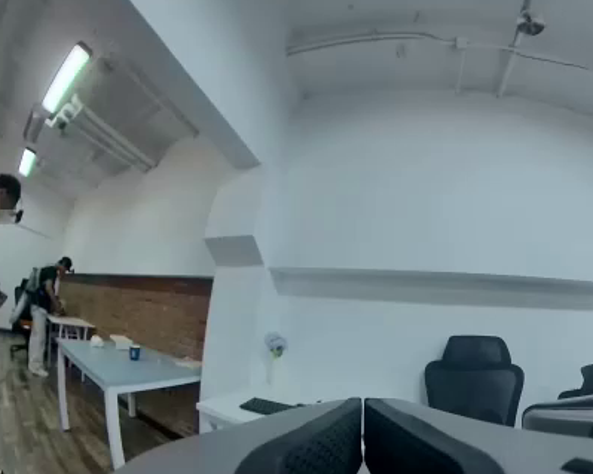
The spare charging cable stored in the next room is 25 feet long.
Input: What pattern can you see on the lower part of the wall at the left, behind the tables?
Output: A brick pattern
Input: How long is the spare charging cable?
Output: 25 feet
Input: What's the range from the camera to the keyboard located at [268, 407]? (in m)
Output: 0.78
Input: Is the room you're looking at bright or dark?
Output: The room is bright, with lit lights on the ceiling at the left.
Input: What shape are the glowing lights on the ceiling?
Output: They are long, narrow rectangles.
